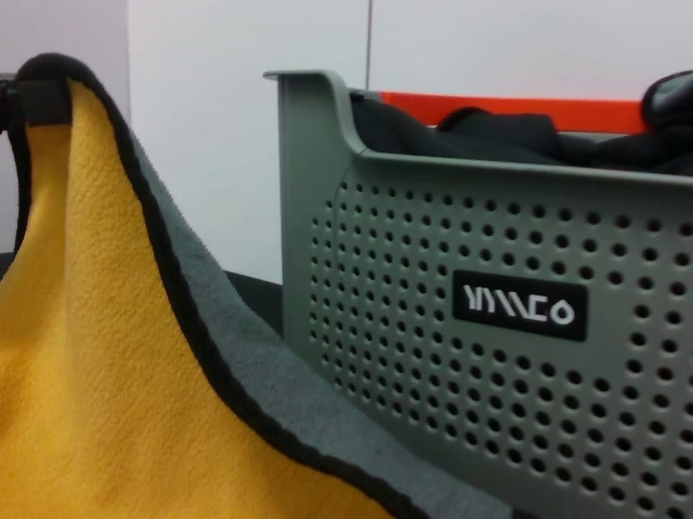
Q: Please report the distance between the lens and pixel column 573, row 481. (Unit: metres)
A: 0.25
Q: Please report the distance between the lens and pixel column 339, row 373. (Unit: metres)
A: 0.33
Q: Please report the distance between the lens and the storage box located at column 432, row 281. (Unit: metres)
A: 0.28
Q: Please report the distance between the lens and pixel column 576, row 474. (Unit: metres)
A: 0.25
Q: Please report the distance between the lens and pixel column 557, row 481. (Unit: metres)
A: 0.26
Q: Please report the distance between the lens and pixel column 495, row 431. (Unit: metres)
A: 0.27
